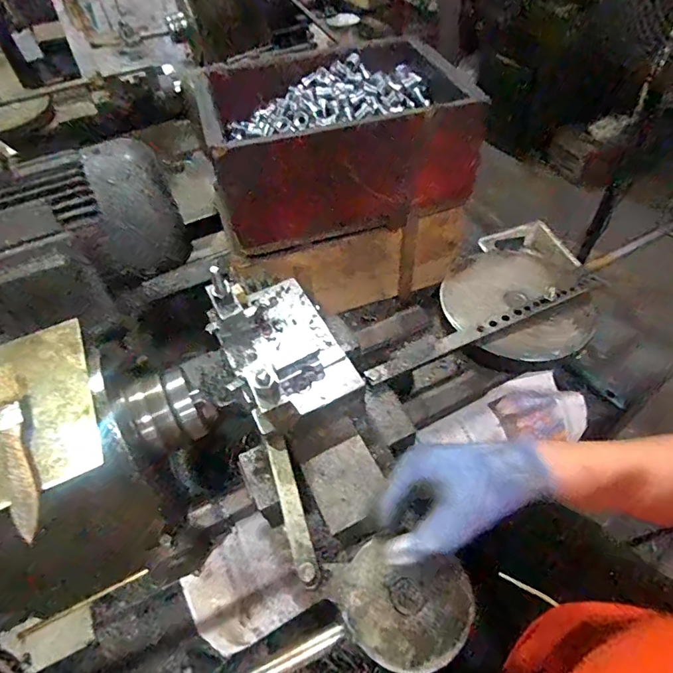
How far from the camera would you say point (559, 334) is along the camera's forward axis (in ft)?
1.825

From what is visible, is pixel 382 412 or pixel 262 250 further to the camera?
pixel 262 250

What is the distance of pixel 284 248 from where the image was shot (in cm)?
64.7

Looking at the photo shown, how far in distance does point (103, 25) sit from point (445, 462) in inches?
109.16

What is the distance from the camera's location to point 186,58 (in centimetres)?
123.9

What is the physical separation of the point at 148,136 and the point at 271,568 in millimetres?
1016

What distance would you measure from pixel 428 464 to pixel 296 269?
15.70 inches

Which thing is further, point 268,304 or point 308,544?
point 268,304

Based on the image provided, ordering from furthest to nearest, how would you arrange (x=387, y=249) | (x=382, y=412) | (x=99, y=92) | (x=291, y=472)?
(x=99, y=92)
(x=387, y=249)
(x=382, y=412)
(x=291, y=472)

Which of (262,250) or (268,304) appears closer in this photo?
(268,304)

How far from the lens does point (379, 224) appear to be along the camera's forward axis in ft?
2.172

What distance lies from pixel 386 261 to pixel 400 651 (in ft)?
1.694

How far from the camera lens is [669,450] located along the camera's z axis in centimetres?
33.5

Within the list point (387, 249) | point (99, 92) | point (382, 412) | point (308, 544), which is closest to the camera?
point (308, 544)

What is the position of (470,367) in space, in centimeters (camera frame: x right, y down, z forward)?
(16.5, 3.8, 56.7)

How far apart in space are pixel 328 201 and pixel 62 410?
411 millimetres

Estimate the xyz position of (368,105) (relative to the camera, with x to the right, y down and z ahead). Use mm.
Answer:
(44, -322, 640)

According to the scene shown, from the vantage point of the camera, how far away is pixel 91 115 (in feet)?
3.594

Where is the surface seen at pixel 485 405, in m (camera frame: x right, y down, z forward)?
(0.196, 0.090, 0.604)

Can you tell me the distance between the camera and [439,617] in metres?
0.356

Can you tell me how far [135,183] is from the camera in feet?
1.940

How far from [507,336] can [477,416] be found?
0.114 metres

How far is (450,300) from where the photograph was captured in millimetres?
593
